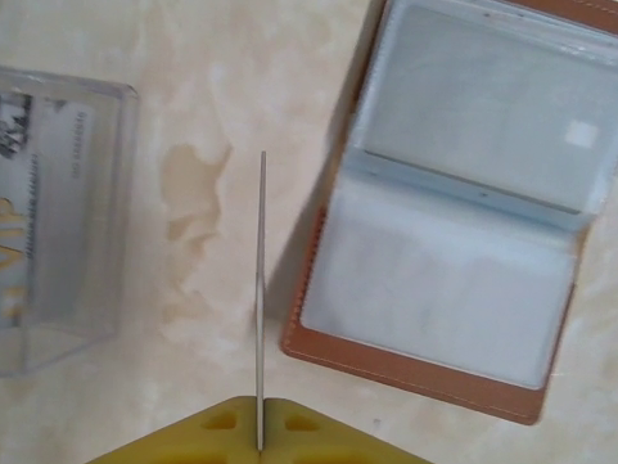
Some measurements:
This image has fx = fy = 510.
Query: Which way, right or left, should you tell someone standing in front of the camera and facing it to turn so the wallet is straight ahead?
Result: left
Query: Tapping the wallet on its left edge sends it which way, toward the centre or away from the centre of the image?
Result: away from the centre
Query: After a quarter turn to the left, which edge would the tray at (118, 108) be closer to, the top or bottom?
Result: bottom
